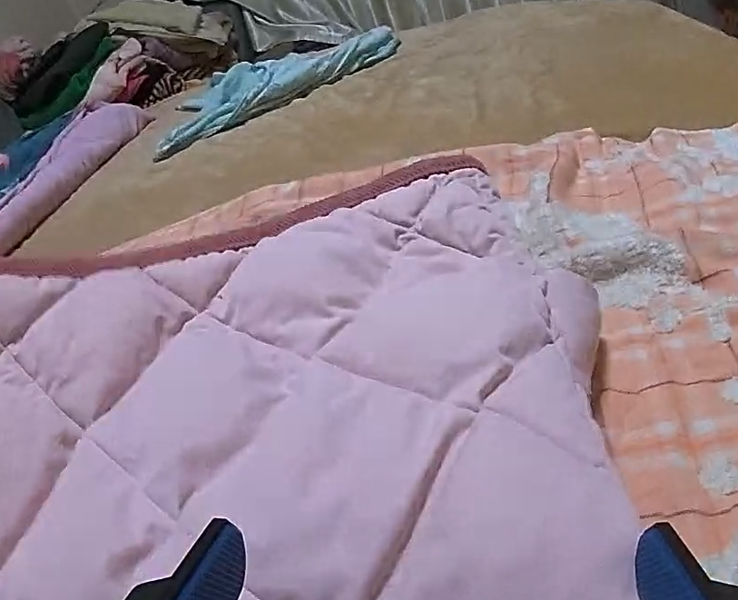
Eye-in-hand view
<question>In this photo, does pixel (352, 160) lie less than 120 cm from the point the shot was taken from? Answer in JSON.</question>
<answer>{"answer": true}</answer>
<question>Which is farther out, pixel (521, 41) or pixel (718, 482)? Answer in JSON.</question>
<answer>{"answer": "pixel (521, 41)"}</answer>
<question>Check whether the distance from the camera to pixel (321, 34) exceeds 100 cm. Answer in JSON.</question>
<answer>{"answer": true}</answer>
<question>Which object, pixel (453, 90) or pixel (182, 507), has more distance to the camera? Answer in JSON.</question>
<answer>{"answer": "pixel (453, 90)"}</answer>
<question>How far away from the viewer does pixel (727, 473) sit (cm)? Answer in JSON.</question>
<answer>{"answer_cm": 19.0}</answer>
<question>Not the pixel distance, the real one: how far is pixel (718, 482) from pixel (182, 507) (cm)? Answer in JSON.</question>
<answer>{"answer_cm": 20.8}</answer>
<question>If you stretched a string from pixel (453, 90) straight to pixel (352, 160), how long would it be (cm)? Answer in JSON.</question>
<answer>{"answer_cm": 23.7}</answer>
